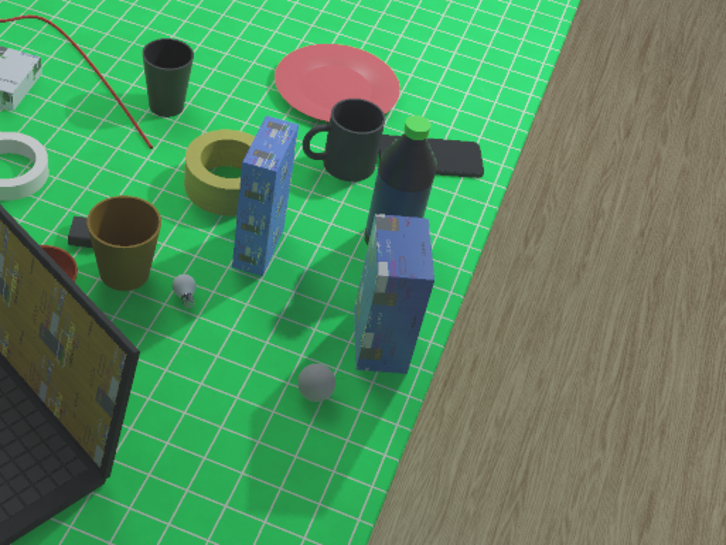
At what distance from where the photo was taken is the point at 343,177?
1.546m

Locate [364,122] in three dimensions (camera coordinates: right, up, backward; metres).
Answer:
(0.002, 0.205, -1.560)

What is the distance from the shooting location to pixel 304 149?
1520 mm

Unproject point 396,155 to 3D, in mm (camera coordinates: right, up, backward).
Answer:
(40, 140, -1363)

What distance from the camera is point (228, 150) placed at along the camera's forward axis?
4.968ft

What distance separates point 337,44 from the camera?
173.2 centimetres

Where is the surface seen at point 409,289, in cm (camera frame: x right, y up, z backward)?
(5.0, -1.8, -123.0)

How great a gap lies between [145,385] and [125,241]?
0.673ft

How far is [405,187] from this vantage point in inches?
54.10

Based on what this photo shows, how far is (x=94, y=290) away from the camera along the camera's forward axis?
1352mm

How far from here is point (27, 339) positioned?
3.911 ft

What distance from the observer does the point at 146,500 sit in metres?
1.173

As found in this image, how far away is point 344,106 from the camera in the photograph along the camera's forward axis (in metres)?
1.538
